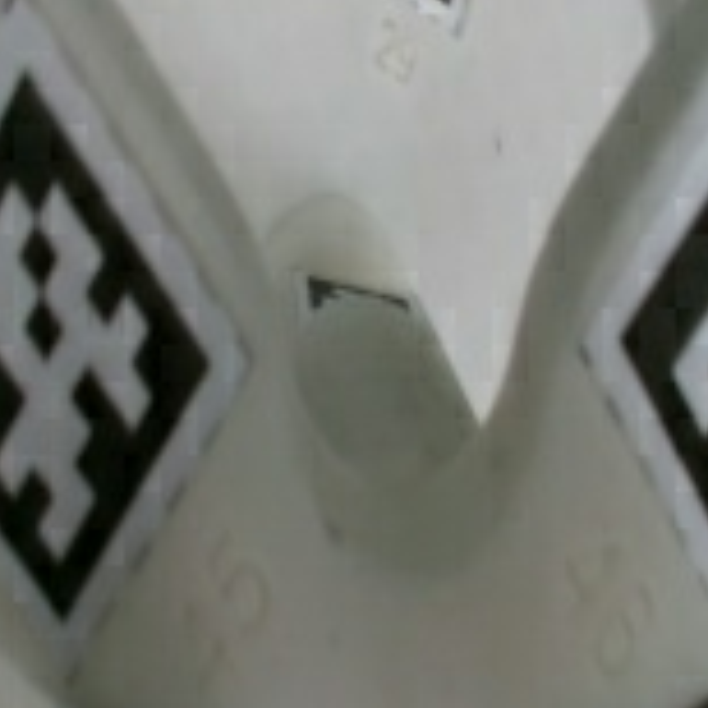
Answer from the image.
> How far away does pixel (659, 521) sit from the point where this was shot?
Approx. 65 millimeters
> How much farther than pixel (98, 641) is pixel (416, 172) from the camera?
Approx. 104 millimeters
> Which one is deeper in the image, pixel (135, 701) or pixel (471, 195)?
Pixel (471, 195)
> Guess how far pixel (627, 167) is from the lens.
Approx. 63 millimeters
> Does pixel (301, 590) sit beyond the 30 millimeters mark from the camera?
Yes
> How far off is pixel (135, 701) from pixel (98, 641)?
Approx. 5 millimeters
